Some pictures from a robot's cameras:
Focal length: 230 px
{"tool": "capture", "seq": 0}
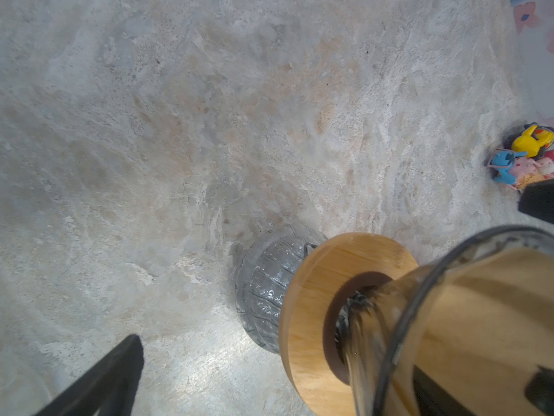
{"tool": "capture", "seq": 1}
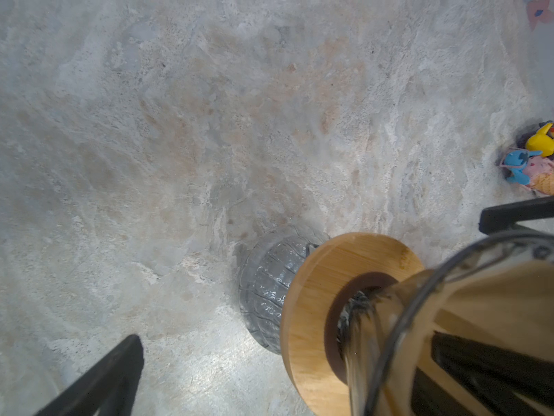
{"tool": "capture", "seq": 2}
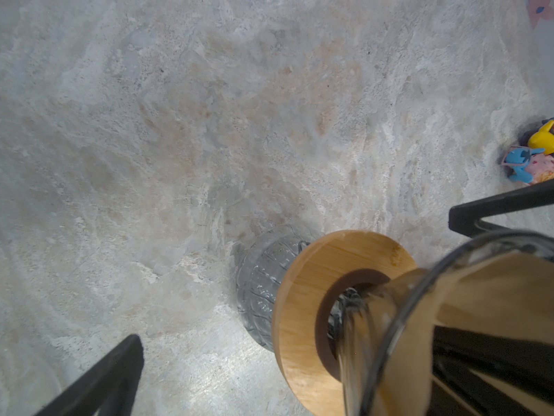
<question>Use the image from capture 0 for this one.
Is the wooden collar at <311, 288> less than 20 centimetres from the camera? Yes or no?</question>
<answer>yes</answer>
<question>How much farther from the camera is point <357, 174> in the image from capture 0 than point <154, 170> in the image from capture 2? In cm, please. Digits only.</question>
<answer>7.6</answer>
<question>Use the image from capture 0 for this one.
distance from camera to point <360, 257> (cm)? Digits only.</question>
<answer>13.4</answer>
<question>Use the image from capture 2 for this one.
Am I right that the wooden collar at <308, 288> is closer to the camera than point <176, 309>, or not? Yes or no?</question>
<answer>yes</answer>
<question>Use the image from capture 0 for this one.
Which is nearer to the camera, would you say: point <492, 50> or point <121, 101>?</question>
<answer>point <121, 101></answer>
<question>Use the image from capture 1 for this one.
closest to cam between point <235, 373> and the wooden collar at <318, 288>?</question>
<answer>wooden collar at <318, 288></answer>
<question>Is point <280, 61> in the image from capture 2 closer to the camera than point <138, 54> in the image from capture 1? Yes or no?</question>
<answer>no</answer>
